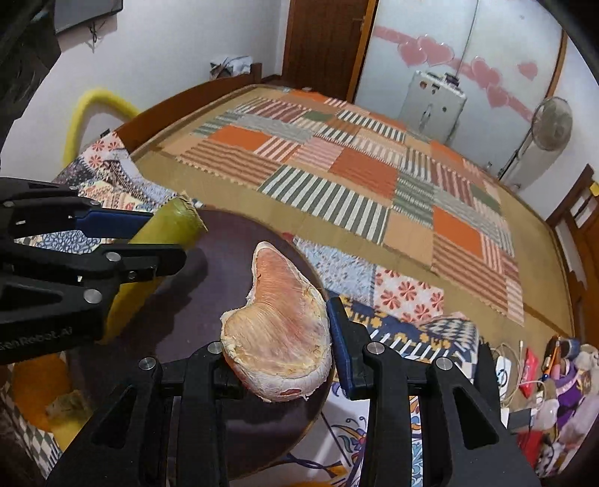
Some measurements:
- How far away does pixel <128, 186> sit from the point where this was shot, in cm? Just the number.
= 43.9
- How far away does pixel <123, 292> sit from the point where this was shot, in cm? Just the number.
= 10.4
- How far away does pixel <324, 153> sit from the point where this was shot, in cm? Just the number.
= 62.2
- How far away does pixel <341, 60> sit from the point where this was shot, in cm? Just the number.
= 171.9
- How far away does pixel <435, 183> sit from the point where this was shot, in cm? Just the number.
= 62.6
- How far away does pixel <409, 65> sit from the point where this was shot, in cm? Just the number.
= 113.8
